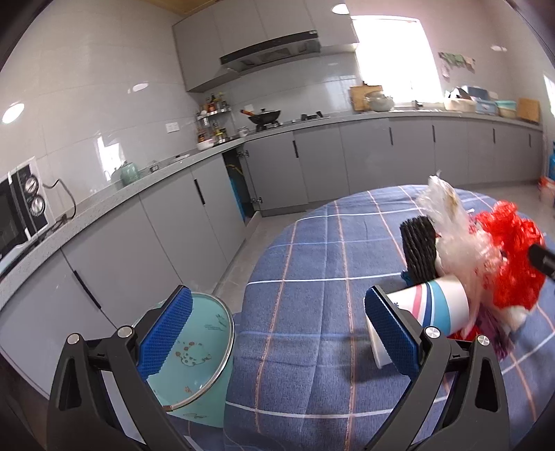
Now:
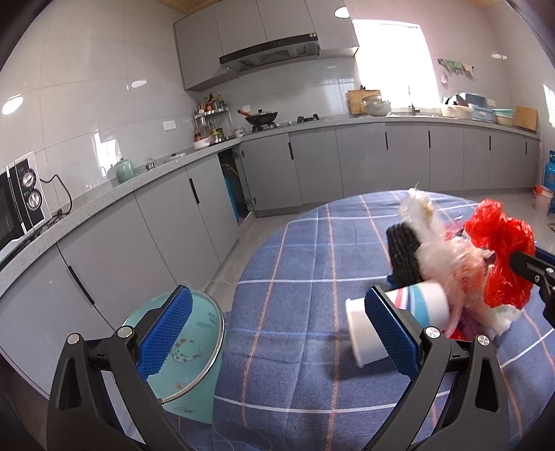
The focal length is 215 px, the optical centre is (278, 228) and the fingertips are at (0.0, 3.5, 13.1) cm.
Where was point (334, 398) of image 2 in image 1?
[351, 401]
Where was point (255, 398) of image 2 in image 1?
[268, 403]
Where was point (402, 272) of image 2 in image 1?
[418, 268]
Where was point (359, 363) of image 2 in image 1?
[378, 364]
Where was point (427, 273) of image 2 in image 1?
[446, 268]
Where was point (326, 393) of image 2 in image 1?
[343, 396]
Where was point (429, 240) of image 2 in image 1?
[453, 233]
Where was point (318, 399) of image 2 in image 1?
[335, 403]
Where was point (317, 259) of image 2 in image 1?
[328, 257]
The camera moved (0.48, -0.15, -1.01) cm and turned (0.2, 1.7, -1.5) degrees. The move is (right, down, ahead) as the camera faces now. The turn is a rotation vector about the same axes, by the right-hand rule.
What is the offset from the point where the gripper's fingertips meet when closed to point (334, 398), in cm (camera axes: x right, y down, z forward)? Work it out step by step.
In image 1: (351, 401)
Lens distortion: too large to triangulate
Estimated depth ≈ 13.7 cm
Right of the camera ≈ 4.9 cm
Down from the camera ≈ 14.6 cm
From the fingertips = (right, down, depth) − fingertips = (4.9, 14.6, 13.7) − (0.0, 3.5, 13.1) = (4.9, 11.1, 0.6) cm
Between the fingers? no
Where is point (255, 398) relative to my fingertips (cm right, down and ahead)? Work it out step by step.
In image 1: (268, 403)
Lens distortion: too large to triangulate
Estimated depth ≈ 15.6 cm
Right of the camera ≈ -2.2 cm
Down from the camera ≈ 16.1 cm
From the fingertips = (right, down, depth) − fingertips = (-2.2, 16.1, 15.6) − (0.0, 3.5, 13.1) = (-2.2, 12.6, 2.5) cm
Between the fingers? no
